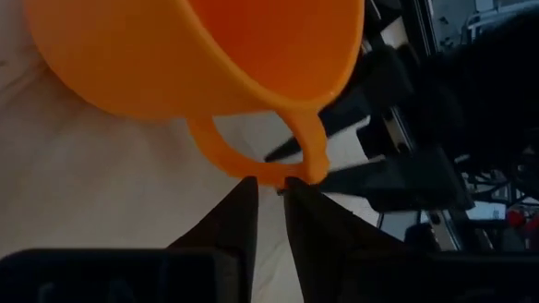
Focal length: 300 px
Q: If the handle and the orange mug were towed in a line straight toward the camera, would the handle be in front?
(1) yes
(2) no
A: (2)
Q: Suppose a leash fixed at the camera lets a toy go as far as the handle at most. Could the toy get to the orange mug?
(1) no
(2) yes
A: (2)
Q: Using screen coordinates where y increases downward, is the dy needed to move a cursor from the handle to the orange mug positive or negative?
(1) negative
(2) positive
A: (1)
